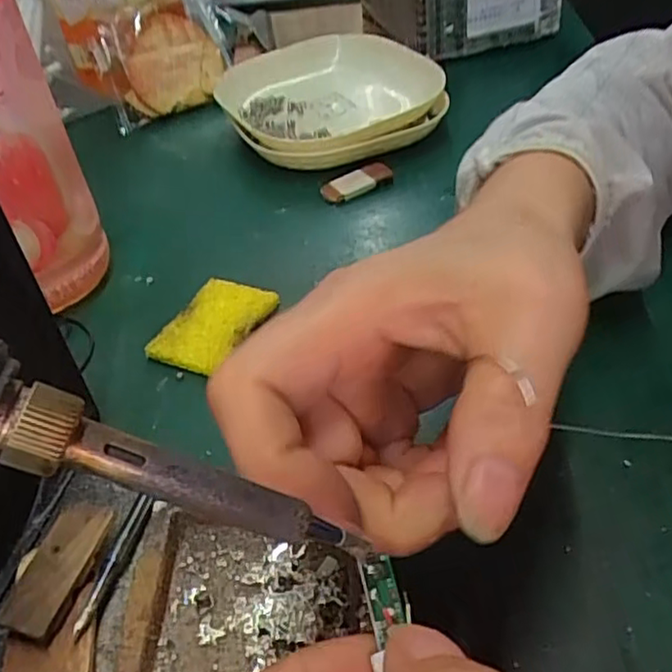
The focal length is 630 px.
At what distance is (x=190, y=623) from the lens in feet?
0.65

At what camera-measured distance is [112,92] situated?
1.556 feet

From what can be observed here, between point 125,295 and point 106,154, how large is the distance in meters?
0.15

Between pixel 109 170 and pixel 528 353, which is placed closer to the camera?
pixel 528 353

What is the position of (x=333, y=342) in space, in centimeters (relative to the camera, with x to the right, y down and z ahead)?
(-0.1, 0.1, 14.9)

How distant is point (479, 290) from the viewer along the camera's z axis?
156 mm

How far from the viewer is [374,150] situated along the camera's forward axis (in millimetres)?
399

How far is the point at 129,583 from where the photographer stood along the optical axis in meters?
0.20

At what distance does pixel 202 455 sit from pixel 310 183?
20.2 centimetres

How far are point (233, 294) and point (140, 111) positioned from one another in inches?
9.40

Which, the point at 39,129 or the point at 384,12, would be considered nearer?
the point at 39,129

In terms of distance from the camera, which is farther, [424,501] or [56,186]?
[56,186]

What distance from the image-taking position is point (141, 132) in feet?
1.52

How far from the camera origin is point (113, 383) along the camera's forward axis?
0.28 meters

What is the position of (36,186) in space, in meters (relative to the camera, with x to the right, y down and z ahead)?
(-0.131, -0.065, 0.277)

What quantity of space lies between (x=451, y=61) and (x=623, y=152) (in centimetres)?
33.3

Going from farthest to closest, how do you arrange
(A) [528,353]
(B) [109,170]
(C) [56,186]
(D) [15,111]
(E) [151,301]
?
1. (B) [109,170]
2. (E) [151,301]
3. (C) [56,186]
4. (D) [15,111]
5. (A) [528,353]

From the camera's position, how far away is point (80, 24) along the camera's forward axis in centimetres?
47.6

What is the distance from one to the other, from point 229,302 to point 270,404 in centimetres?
17.1

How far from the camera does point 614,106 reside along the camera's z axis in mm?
262

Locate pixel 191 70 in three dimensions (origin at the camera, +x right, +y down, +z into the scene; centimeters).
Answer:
(-11.2, -20.5, 49.2)

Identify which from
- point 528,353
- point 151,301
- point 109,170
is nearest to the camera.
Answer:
point 528,353

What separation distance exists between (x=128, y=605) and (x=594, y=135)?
0.23 meters
